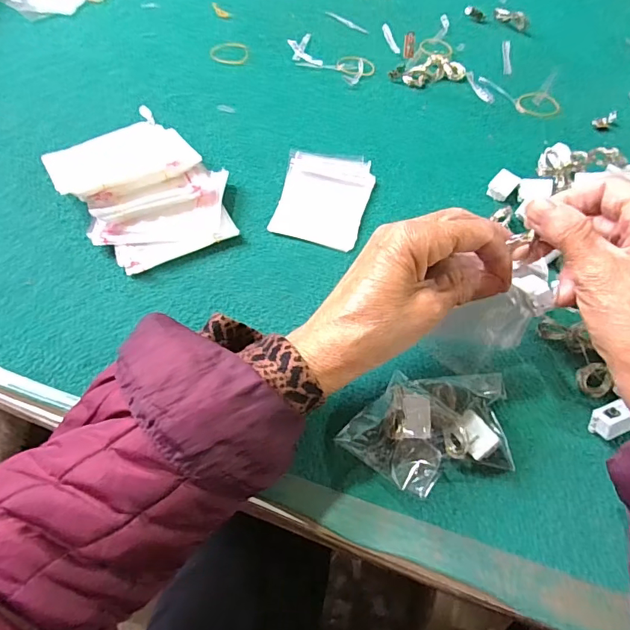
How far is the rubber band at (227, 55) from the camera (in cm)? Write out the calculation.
Opposite edges: (209, 54), (248, 54)
Real size ~ 4.6 cm
Apparent size = 248 - 209 = 39 px
Focal length ~ 450 px
Depth = focal length * real size / apparent size = 450 * 4.6 / 39 = 53.1 cm
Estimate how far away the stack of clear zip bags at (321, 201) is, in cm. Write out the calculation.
Opposite edges: (337, 157), (308, 242)
Real size ~ 8.1 cm
Apparent size = sqrt((337 - 308)**2 + (242 - 157)**2) = 90 px
Depth = focal length * real size / apparent size = 450 * 8.1 / 90 = 40.5 cm
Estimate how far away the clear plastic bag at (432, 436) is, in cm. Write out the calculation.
Opposite edges: (334, 437), (506, 437)
Real size ~ 10.8 cm
Apparent size = 506 - 334 = 172 px
Depth = focal length * real size / apparent size = 450 * 10.8 / 172 = 28.3 cm
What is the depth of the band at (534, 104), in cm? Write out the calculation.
Opposite edges: (514, 103), (560, 106)
Real size ~ 5.0 cm
Apparent size = sqrt((560 - 514)**2 + (106 - 103)**2) = 46 px
Depth = focal length * real size / apparent size = 450 * 5.0 / 46 = 48.9 cm
